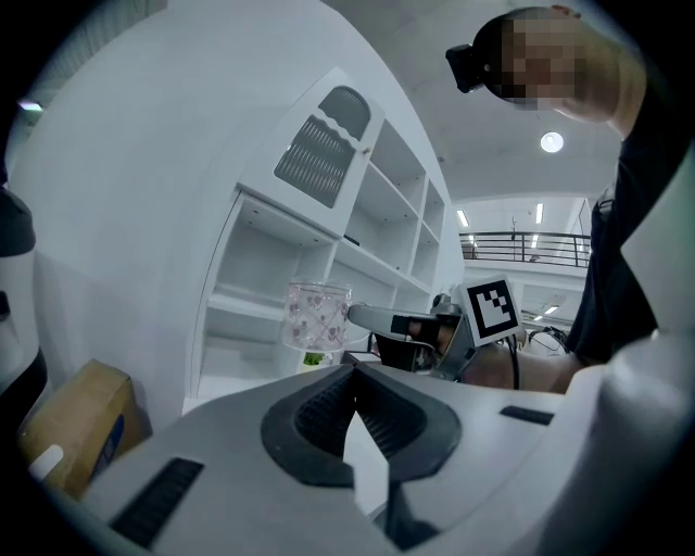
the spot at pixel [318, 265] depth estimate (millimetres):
488
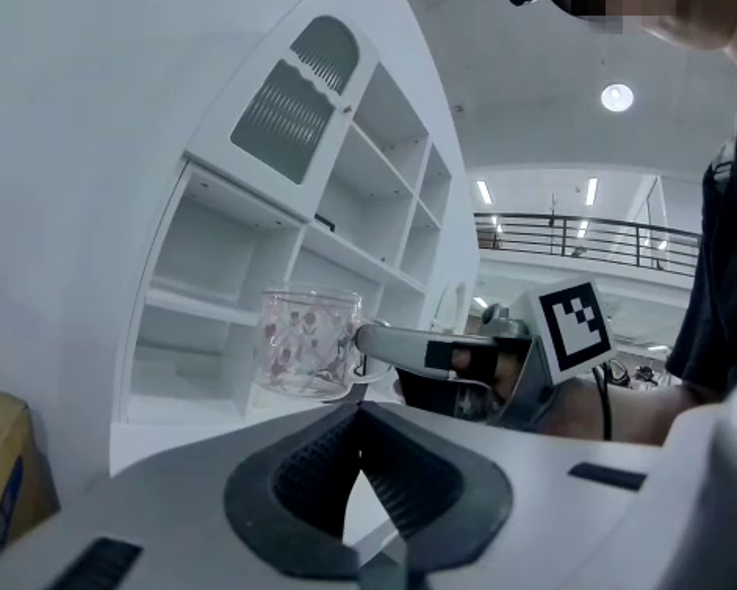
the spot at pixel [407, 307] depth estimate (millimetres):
1102
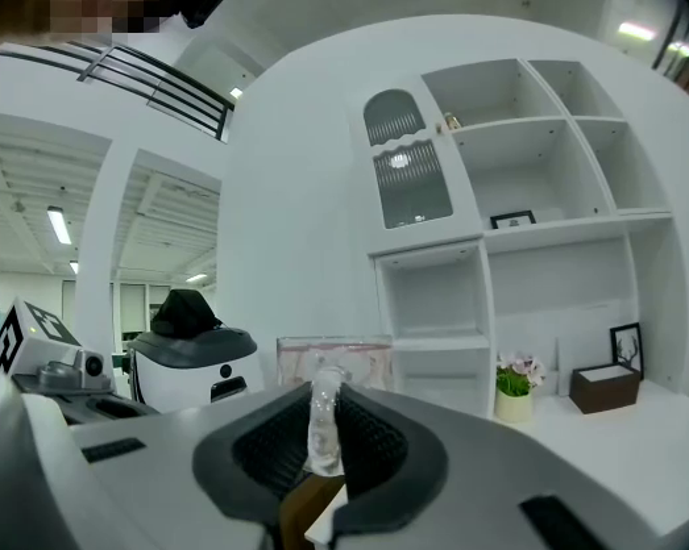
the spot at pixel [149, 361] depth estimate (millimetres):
482
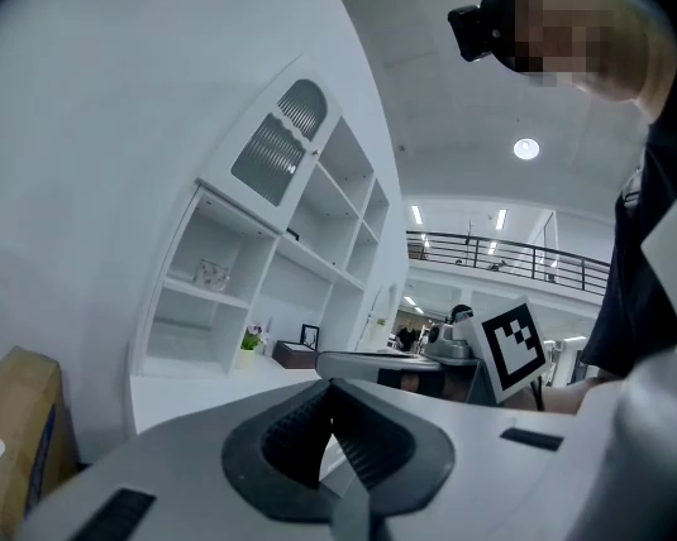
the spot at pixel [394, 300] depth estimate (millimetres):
2248
